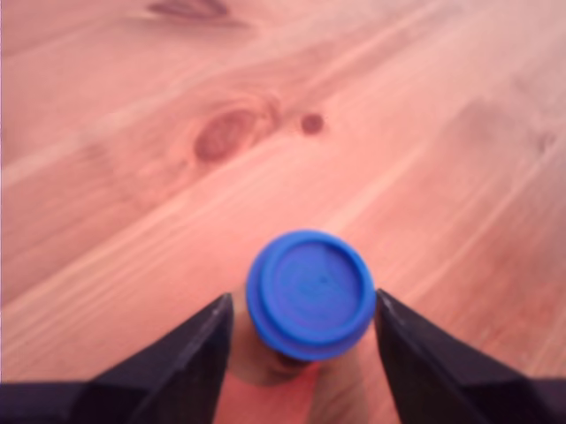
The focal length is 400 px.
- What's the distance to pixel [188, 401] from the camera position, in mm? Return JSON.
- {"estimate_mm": 90}
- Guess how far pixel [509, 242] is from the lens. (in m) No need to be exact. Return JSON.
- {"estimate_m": 0.18}
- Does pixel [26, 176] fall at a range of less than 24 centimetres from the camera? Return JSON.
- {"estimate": true}
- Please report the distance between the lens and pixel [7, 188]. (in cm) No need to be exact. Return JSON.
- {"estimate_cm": 14}
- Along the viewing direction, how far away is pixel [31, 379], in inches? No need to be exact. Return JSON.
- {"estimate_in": 5}
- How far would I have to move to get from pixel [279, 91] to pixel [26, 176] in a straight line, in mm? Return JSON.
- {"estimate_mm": 111}
